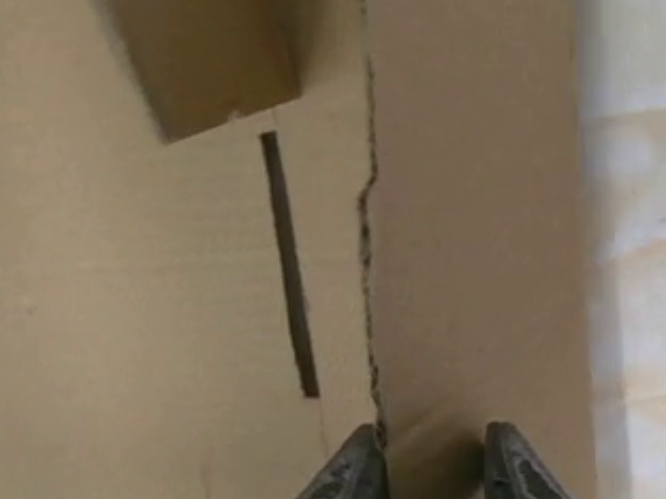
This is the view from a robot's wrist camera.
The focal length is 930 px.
Does the surface at 483,105 appear closer to the camera than the surface at 45,269 in this picture? Write 1 for yes and 0 for no. -> 1
Does the surface at 101,79 appear closer to the camera than the surface at 581,188 in this picture? Write 1 for yes and 0 for no. -> 0
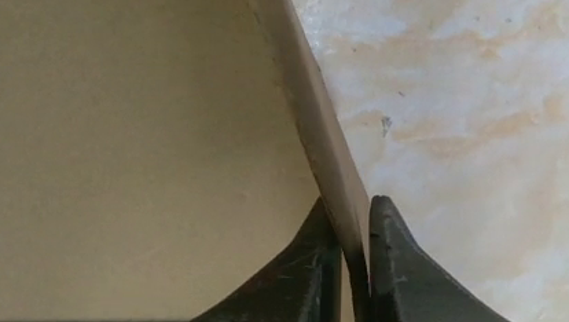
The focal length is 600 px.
Does the surface at 465,274 appear closer to the camera than the surface at 114,29 in this picture? Write 1 for yes and 0 for no. -> 0
